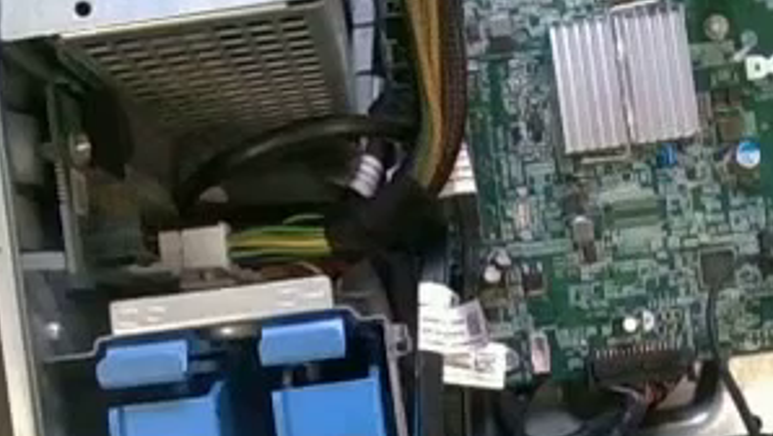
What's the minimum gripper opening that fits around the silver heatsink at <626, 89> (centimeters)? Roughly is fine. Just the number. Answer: 4
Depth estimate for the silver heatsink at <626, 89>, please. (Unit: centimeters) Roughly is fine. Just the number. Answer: 33
